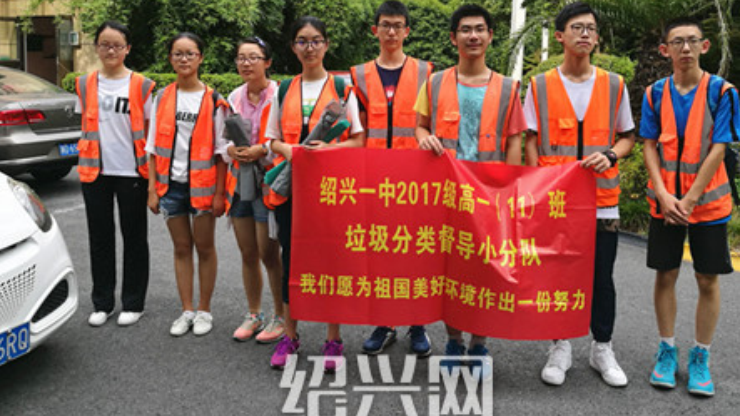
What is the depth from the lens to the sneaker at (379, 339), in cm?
381.3
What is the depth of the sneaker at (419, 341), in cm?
380.6
